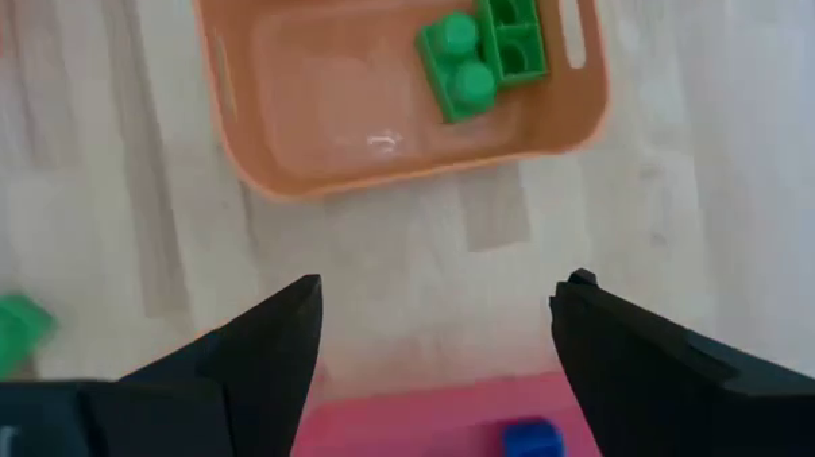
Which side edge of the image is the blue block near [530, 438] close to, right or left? right
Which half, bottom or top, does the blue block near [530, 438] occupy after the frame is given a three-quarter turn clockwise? top
